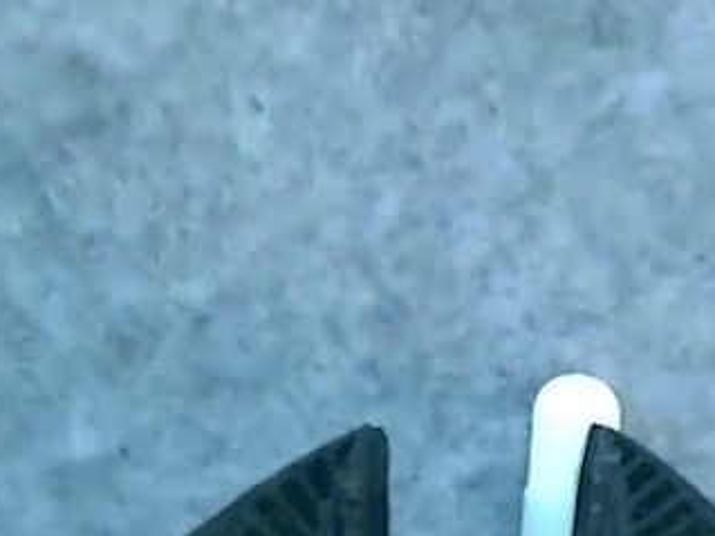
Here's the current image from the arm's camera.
- i need the depth for the spot at pixel (52, 63)
- Roughly 13.5 centimetres from the viewpoint.
- How far is the spot at pixel (52, 63) to the spot at pixel (19, 458)?
- I get 5.5 centimetres.
- Would you say the spot at pixel (624, 460) or the spot at pixel (254, 400) is farther from the camera?
- I'd go with the spot at pixel (254, 400).
- Range to the spot at pixel (19, 458)?
- 14.8 centimetres, roughly.
- Where along the depth axis is the spot at pixel (630, 496), counting from the camera?
- The spot at pixel (630, 496) sits about 11.0 centimetres away.
- Check whether the distance from the camera to the spot at pixel (660, 532) is below 20 centimetres. (yes/no)
- Yes.
